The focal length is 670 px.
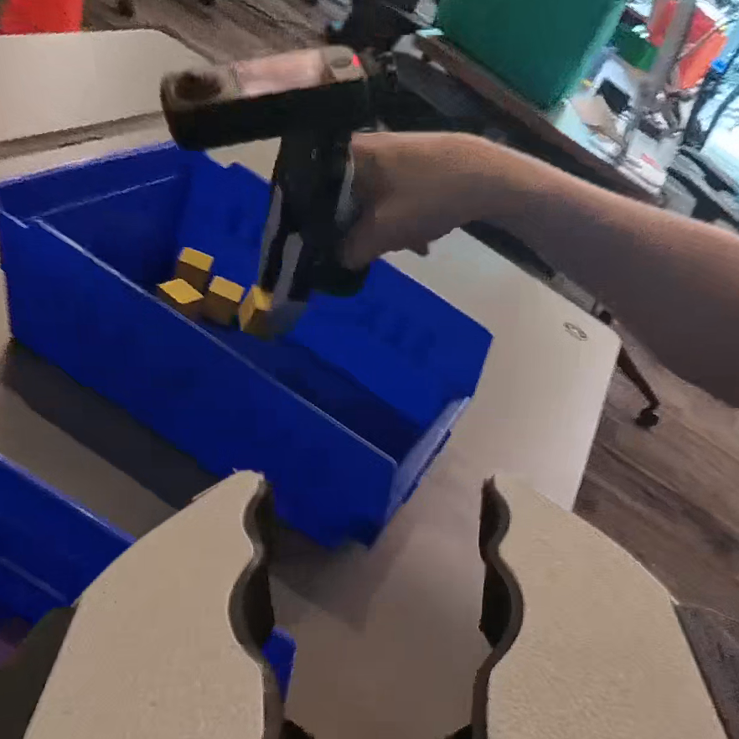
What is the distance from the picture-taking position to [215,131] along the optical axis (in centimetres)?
41.1

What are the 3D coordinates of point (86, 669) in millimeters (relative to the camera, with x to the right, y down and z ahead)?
(-35, 37, 76)

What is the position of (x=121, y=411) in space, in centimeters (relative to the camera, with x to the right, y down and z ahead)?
(-16.6, 3.5, 46.2)

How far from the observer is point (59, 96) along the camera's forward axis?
2.560 feet

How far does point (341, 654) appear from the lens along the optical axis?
0.375 metres

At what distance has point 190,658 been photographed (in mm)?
78

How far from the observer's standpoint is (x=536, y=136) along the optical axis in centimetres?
201.1

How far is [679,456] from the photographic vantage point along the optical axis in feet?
7.882

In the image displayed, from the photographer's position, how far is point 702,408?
9.171 feet

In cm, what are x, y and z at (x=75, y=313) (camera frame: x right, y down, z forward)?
(-17.9, -2.6, 43.5)

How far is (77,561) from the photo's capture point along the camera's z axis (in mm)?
276

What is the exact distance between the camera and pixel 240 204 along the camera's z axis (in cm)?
59.3
